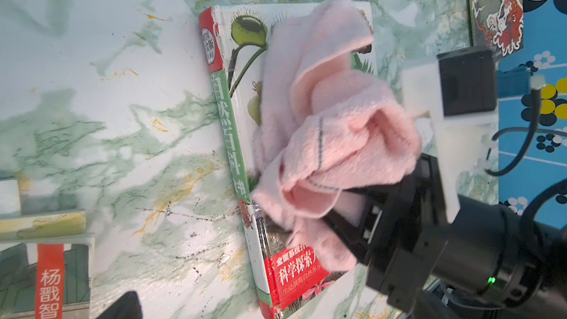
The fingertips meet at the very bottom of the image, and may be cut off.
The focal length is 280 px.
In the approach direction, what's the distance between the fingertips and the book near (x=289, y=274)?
11.4cm
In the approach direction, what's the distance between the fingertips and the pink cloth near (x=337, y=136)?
9.3cm
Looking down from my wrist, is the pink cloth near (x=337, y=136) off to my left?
No
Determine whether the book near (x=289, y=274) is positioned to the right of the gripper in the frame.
Yes
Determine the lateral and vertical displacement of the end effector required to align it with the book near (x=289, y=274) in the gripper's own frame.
Right 1.7cm, down 12.1cm
